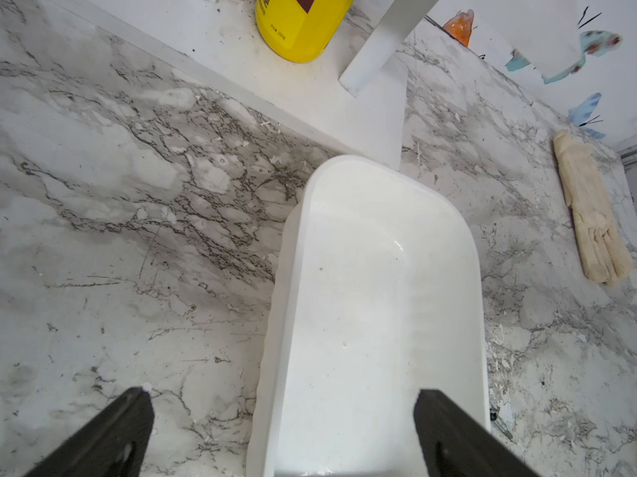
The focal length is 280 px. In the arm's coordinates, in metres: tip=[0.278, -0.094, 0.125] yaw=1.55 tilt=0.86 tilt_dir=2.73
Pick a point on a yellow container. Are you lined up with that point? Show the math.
Yellow container: pixel (299, 13)
Where the gripper would land if lowered straight down: (214, 370)
Error right in the image: about 0.035 m
Error up in the image: about 0.247 m
Image right, in the arm's axes = (cos(yaw), sin(yaw)) = (cos(1.55), sin(1.55)) = (0.021, 1.000)
Image up, in the arm's axes = (-sin(yaw), cos(yaw)) = (-1.000, 0.021)
Move = error right * image right + error up * image up = 0.035 * (0.021, 1.000) + 0.247 * (-1.000, 0.021) = (-0.246, 0.040) m
New position = tip + move = (0.278, -0.094) + (-0.246, 0.040) = (0.032, -0.054) m
Distance to move = sqrt((-0.246)^2 + 0.040^2) = 0.249 m
Lined up (within 0.02 m)? 0.249 >= 0.02, so no
